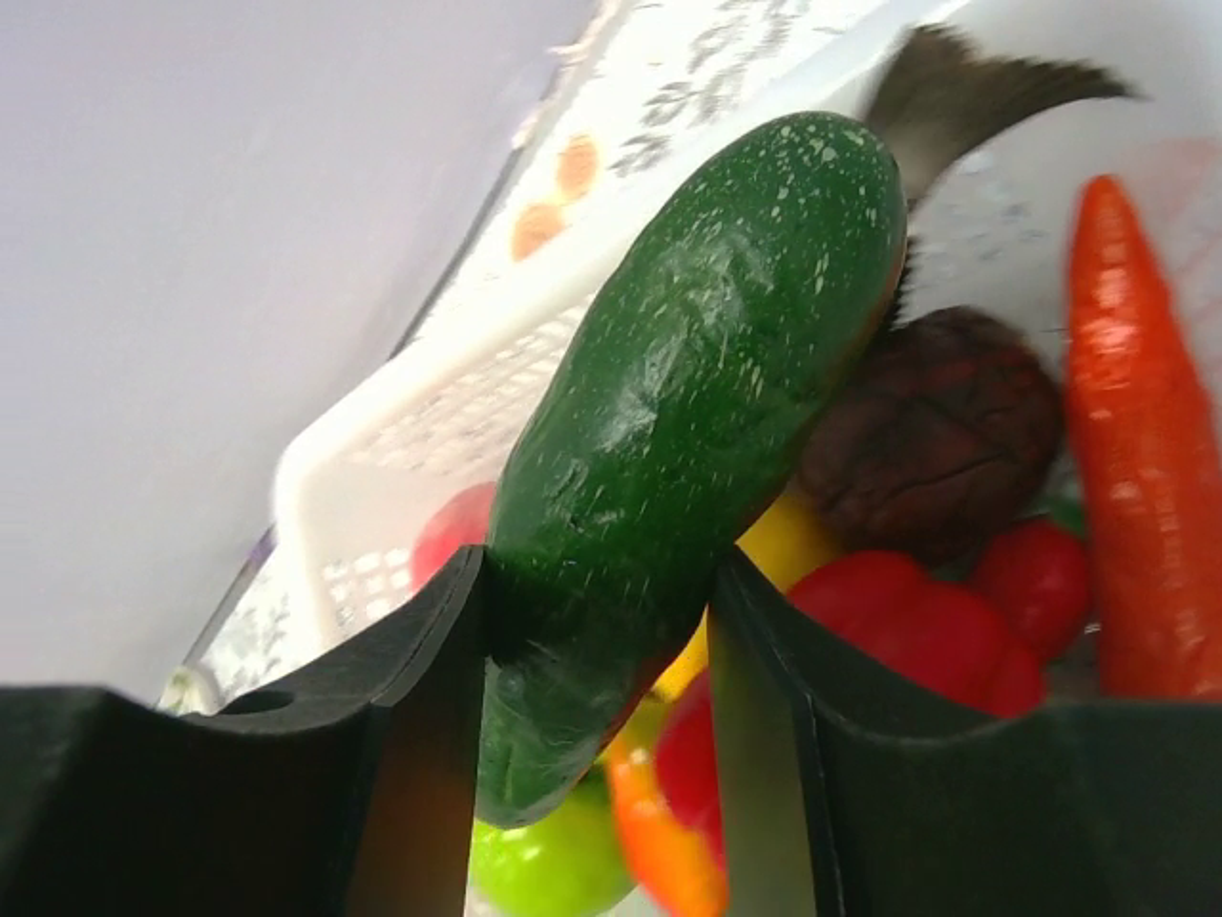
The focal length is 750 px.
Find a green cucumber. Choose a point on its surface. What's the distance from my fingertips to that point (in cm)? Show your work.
Where the fingertips would meet: at (604, 563), depth ~ 14.9 cm
Green cucumber: at (697, 411), depth ~ 11.0 cm
Forward = object depth - fingertip depth = 11.0 - 14.9 = -3.9 cm
Right of the fingertips ~ 1.4 cm
Down from the fingertips ~ -2.7 cm
Straight-line distance = sqrt(forward**2 + right**2 + down**2) = sqrt((-3.9)**2 + 1.4**2 + (-2.7)**2) = 4.9 cm
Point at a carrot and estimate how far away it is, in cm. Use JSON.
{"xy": [1140, 440], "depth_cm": 16.4}
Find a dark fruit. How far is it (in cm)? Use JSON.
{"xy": [938, 428], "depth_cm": 17.8}
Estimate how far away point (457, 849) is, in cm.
10.6
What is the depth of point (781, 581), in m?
0.207
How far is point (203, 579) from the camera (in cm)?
63.3
